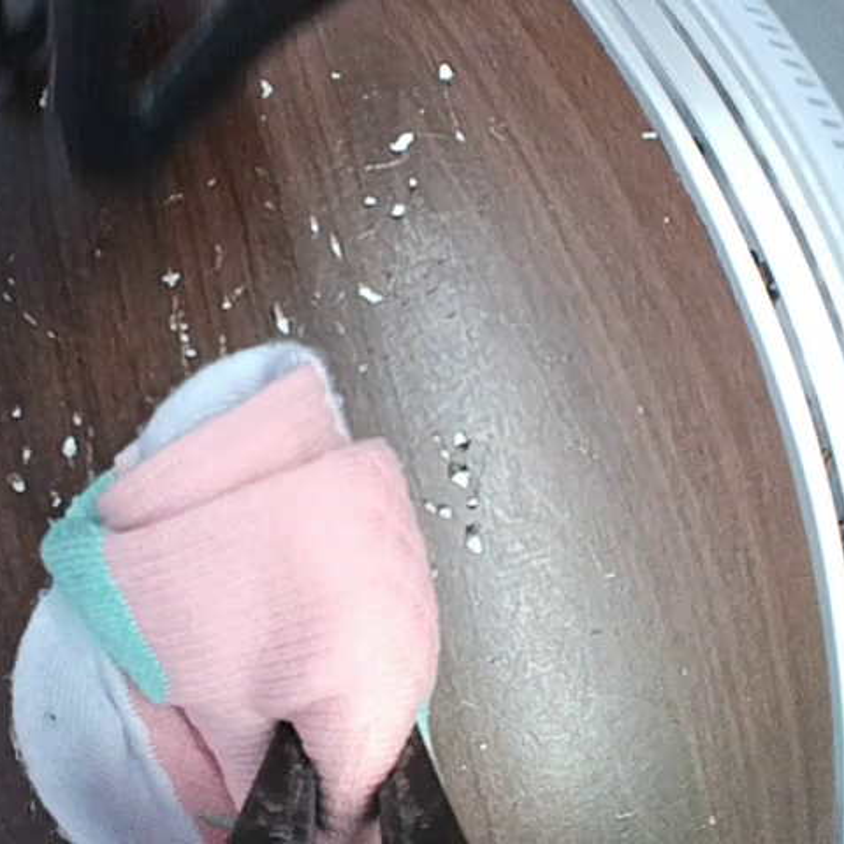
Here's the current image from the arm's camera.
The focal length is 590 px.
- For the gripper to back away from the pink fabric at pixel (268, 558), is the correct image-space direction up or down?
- Down
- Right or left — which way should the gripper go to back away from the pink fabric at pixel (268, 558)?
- Right
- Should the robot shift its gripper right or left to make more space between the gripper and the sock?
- Right
